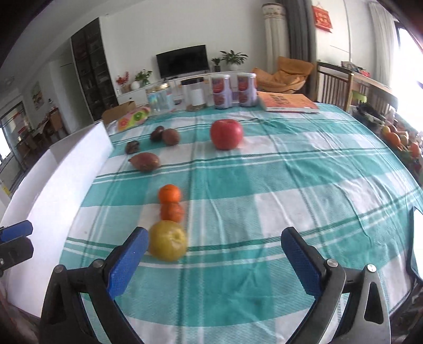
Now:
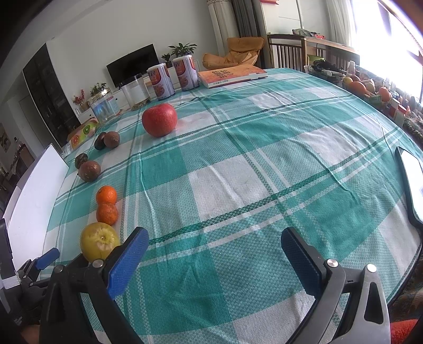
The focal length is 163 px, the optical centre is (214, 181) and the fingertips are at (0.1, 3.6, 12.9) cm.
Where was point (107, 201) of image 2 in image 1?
[174, 200]
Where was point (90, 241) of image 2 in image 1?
[165, 238]
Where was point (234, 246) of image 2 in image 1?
[286, 261]
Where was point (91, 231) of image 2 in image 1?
[165, 228]
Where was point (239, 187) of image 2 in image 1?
[294, 216]
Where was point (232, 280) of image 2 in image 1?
[281, 287]
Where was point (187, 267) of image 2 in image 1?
[248, 273]
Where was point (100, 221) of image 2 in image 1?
[169, 219]
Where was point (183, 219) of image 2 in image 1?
[249, 233]
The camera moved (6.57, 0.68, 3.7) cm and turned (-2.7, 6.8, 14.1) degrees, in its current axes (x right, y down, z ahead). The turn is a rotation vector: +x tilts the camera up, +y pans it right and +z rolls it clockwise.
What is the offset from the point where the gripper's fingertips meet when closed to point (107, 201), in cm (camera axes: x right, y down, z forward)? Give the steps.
In image 1: (174, 200)
Lens distortion: too large to triangulate
Depth ≈ 18.8 cm
Right of the camera ≈ -14.6 cm
Down from the camera ≈ 2.7 cm
Offset = (right, down, depth) - fingertips = (-14.6, 2.7, 18.8) - (0.1, 3.6, 12.9) = (-14.7, -0.9, 5.9) cm
Between the fingers? no
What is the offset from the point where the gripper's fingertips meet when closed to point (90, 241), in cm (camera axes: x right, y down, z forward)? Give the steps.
In image 1: (165, 238)
Lens distortion: too large to triangulate
Depth ≈ 11.6 cm
Right of the camera ≈ -11.9 cm
Down from the camera ≈ 5.7 cm
Offset = (right, down, depth) - fingertips = (-11.9, 5.7, 11.6) - (0.1, 3.6, 12.9) = (-12.0, 2.1, -1.3) cm
Between the fingers? no
